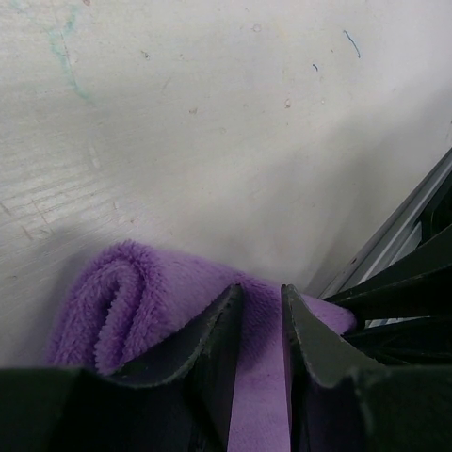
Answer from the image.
Give me the fingertip distance to the purple towel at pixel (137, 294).
[1] 0.017 m [2] 0.031 m [3] 0.054 m [4] 0.094 m
-> [3] 0.054 m
